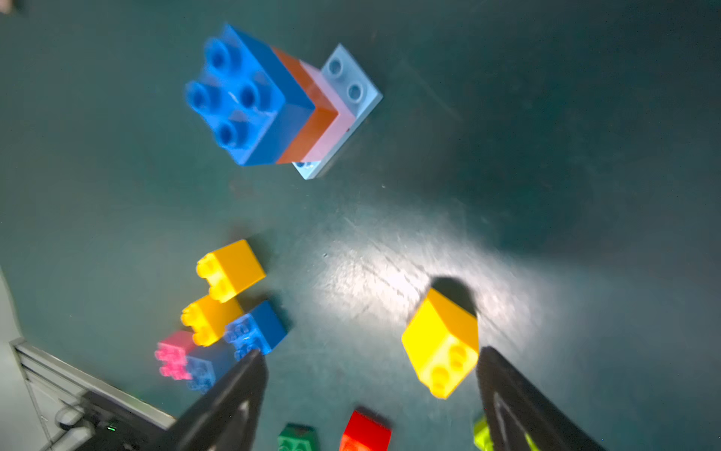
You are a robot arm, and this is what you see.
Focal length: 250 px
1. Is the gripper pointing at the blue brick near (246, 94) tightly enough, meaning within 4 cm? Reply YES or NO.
NO
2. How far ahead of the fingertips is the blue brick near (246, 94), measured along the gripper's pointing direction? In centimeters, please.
The fingertips would draw level with the blue brick near (246, 94) after a forward move of 3.9 cm.
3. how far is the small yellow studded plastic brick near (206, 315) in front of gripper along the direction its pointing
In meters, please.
Ignoring sideways offset, the small yellow studded plastic brick near (206, 315) is ahead of the fingertips along the gripper's axis by 0.082 m.
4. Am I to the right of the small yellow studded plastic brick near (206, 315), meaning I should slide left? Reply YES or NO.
YES
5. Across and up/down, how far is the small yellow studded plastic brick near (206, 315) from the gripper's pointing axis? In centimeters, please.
Aligning the claw with the small yellow studded plastic brick near (206, 315) in the gripper frame takes 12.3 cm left and 6.0 cm down.
